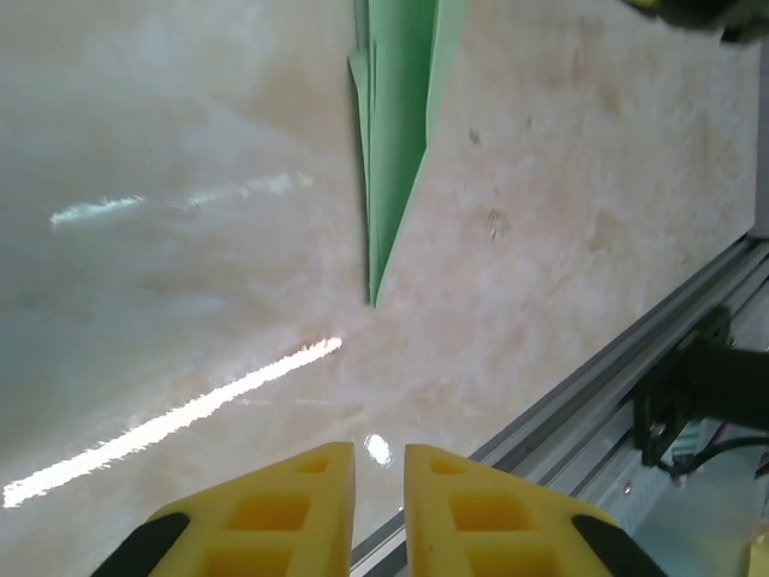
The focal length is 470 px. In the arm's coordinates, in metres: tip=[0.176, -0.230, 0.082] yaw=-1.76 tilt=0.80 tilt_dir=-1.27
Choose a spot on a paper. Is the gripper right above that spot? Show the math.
Paper: at (401, 60)
Where the gripper would land: (226, 384)
Gap right in the picture ≈ 0.070 m
Gap up in the picture ≈ 0.112 m
Picture right, in the arm's axes = (cos(yaw), sin(yaw)) = (cos(-1.76), sin(-1.76)) = (-0.188, -0.982)
Picture up, in the arm's axes = (-sin(yaw), cos(yaw)) = (0.982, -0.188)
Move = gap right · picture right + gap up · picture up = 0.070 · (-0.188, -0.982) + 0.112 · (0.982, -0.188) = (0.097, -0.090) m
Target = tip + move = (0.176, -0.230) + (0.097, -0.090) = (0.273, -0.320) m
Length of the move = √(0.097² + (-0.090)²) = 0.132 m
Lined up (within 0.02 m)? 0.132 ≥ 0.02, so no
